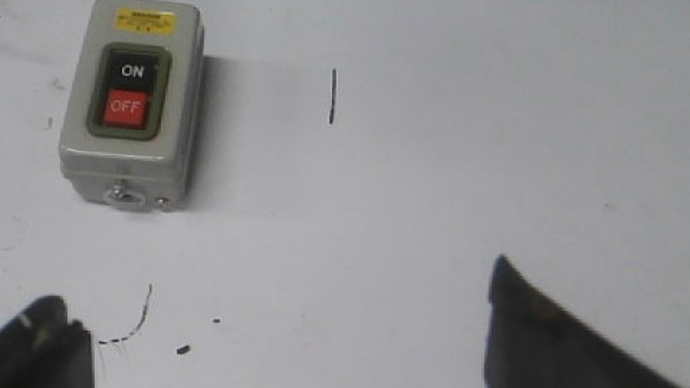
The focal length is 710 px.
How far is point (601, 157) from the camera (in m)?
0.391
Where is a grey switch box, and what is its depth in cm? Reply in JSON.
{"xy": [132, 107], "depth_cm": 32.9}
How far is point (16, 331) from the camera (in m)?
0.098
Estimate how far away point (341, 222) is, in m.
0.364
